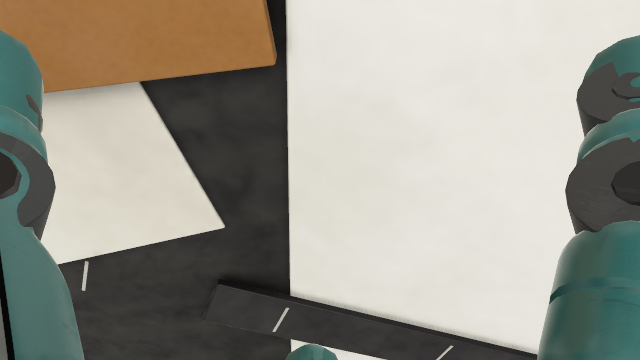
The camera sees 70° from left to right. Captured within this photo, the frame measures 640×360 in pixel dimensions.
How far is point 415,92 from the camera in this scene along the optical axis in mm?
297

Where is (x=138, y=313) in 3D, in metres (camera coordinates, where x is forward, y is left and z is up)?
(0.456, 0.182, -0.133)

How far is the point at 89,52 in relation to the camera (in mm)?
266

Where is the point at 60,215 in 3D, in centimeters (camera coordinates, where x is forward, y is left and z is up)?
(36.7, 20.9, -2.9)

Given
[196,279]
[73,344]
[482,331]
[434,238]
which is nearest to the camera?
[73,344]

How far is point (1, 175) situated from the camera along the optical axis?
69 mm

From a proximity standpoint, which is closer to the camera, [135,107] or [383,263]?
[135,107]

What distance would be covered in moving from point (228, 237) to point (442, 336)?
0.243 metres

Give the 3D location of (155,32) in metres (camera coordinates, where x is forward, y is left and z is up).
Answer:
(0.259, 0.093, 0.084)

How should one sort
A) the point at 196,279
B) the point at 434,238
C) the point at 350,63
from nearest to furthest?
the point at 350,63
the point at 434,238
the point at 196,279

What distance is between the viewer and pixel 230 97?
0.997 ft

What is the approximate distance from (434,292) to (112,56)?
0.333 metres

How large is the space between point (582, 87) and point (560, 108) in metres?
0.241

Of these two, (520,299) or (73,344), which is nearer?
(73,344)

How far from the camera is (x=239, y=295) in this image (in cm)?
41.7

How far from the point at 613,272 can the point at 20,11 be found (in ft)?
0.978

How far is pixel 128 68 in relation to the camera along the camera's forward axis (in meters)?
0.272

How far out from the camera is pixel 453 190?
350mm

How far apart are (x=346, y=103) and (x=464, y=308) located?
0.259 meters

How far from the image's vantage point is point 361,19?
0.875ft

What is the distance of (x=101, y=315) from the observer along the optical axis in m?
0.457

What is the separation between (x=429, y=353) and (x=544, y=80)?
31.3 cm
